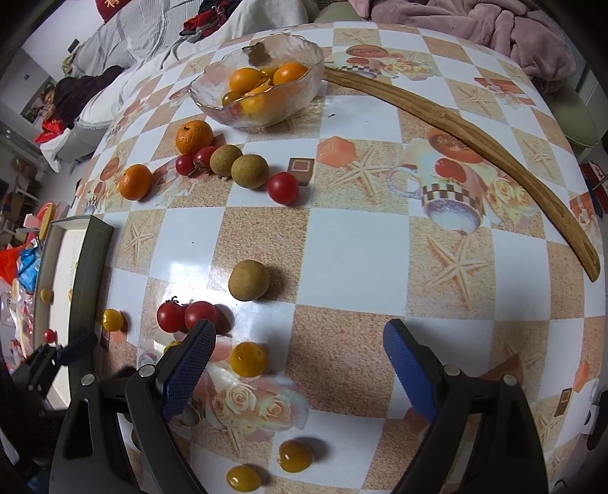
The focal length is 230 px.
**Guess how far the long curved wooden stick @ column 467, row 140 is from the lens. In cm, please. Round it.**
13 centimeters

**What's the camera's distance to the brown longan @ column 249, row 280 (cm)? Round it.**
13 centimeters

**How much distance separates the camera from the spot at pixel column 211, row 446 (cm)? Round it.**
12 centimeters

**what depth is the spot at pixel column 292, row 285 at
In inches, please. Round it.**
6 inches

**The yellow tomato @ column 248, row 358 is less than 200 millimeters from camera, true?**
yes

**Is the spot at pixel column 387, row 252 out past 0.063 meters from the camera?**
yes

